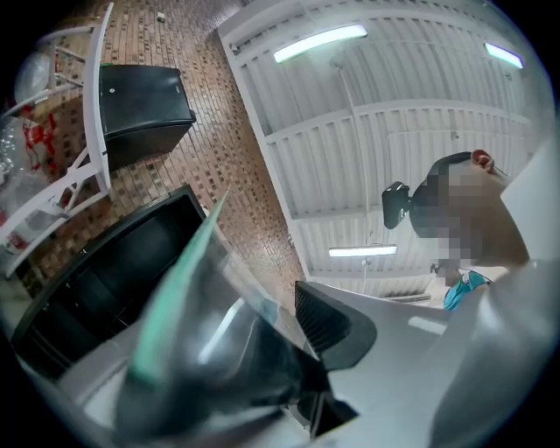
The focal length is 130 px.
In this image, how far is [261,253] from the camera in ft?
5.18

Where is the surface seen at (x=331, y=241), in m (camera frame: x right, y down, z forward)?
(1.051, 0.461, 2.670)

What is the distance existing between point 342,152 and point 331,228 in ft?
4.62

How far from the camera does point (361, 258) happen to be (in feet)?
8.53

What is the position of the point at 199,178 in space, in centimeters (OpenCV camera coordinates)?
(-66.5, -33.4, 94.2)

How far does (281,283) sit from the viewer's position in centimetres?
192.6

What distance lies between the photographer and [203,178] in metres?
0.98

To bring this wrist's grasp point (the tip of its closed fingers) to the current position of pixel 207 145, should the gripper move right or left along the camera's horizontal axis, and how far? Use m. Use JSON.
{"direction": "left", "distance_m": 0.669}

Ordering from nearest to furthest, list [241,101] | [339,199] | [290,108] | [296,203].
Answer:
1. [241,101]
2. [290,108]
3. [339,199]
4. [296,203]

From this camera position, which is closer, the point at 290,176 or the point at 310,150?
the point at 310,150

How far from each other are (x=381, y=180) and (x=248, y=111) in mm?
2207

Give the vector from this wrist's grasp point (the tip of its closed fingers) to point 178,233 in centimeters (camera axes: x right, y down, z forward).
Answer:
(-65.9, 2.9, 59.7)

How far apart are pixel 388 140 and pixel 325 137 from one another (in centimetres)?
92.1

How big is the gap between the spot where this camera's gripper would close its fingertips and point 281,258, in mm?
1955

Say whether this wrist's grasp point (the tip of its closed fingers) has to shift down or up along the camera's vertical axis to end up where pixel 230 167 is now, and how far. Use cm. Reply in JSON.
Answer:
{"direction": "up", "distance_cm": 59.1}

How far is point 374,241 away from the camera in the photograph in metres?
2.28

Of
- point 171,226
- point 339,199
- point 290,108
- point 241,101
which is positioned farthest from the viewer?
point 339,199

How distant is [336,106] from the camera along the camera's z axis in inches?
56.20

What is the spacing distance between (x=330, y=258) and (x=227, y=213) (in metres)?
2.59

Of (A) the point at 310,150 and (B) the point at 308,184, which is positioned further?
(B) the point at 308,184

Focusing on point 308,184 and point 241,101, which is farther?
point 308,184

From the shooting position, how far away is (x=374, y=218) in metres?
2.05

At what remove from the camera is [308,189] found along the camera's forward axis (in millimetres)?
2264

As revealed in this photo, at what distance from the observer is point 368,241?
83.83 inches

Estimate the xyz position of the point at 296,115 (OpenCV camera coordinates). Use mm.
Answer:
(223, -1594, 1684)

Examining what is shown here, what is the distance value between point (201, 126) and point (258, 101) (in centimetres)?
139.1

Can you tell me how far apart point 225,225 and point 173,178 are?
1.903 ft
